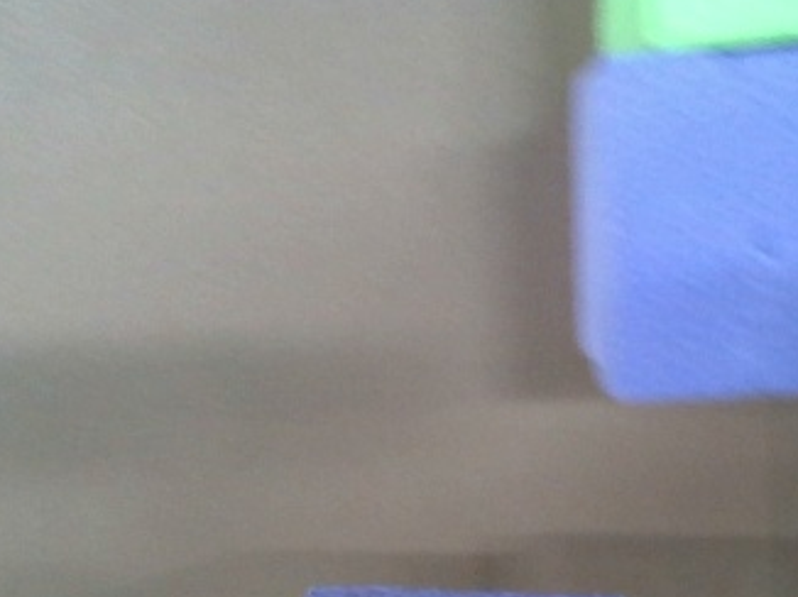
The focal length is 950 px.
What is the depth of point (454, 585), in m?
0.239
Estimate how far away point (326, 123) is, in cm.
20.9
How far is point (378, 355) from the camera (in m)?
0.223
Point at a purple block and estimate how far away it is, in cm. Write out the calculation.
Position in the image: (769, 192)
Edge pixels: (766, 52), (780, 395)
Size in the image = √((780 − 766)² + (395 − 52)²) = 343 px
True size ≈ 5.8 cm
Depth = focal length × true size / size in the image = 950 × 5.8 / 343 = 16.1 cm
